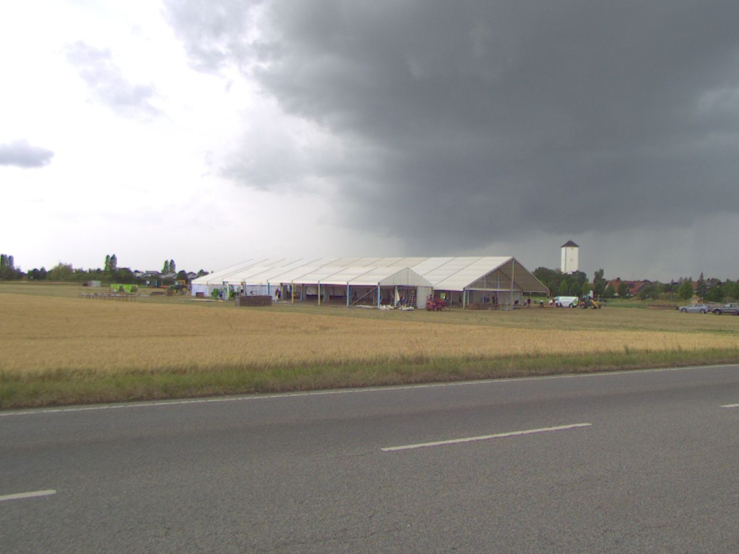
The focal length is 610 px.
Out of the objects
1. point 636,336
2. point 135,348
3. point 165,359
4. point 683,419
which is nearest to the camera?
point 683,419

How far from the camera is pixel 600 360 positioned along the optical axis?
1411cm

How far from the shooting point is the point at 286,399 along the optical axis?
8.80 meters

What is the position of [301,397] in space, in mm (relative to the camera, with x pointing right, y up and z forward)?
(-1003, -1712, 8949)

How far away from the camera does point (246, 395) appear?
8.99 metres

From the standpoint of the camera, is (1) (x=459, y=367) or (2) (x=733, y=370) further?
(2) (x=733, y=370)

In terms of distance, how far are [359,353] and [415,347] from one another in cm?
173

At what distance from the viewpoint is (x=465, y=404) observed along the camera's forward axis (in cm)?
861

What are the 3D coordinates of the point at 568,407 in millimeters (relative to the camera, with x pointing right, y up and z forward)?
(2784, -1752, 8401)

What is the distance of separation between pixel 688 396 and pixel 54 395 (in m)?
9.41

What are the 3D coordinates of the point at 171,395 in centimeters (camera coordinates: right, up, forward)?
(-292, -168, 901)

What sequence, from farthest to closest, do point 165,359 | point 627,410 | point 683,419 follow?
point 165,359, point 627,410, point 683,419

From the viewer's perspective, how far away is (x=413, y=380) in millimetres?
10963

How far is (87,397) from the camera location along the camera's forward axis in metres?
8.60

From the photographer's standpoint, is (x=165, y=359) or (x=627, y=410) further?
(x=165, y=359)

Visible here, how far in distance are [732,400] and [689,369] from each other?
15.0 ft

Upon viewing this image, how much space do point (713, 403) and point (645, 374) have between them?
3536 mm

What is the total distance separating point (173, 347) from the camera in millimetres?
15278

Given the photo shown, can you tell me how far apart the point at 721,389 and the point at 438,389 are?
484 centimetres

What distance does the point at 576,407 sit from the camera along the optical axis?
823 cm

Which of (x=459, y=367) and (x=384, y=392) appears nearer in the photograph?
(x=384, y=392)

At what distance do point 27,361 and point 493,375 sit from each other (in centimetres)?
924

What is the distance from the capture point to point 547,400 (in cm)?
885
